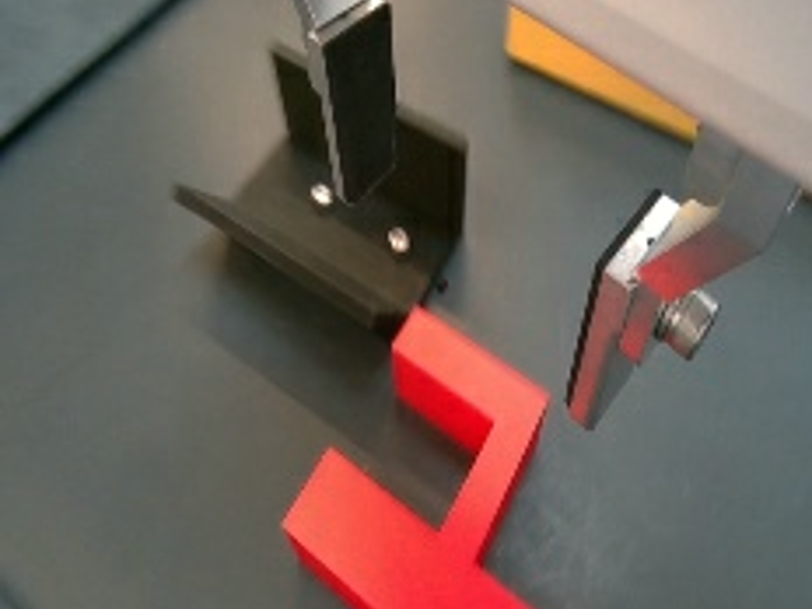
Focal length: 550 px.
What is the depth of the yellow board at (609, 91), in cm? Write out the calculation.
Actual size ≈ 12.2 cm
Edges: (509, 30), (685, 138)
Apparent size = √((685 − 509)² + (138 − 30)²) = 206 px
Depth = focal length × actual size ÷ apparent size = 550 × 12.2 ÷ 206 = 32.6 cm
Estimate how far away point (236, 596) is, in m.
0.226
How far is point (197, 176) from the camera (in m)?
0.324
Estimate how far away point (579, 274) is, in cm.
29.4
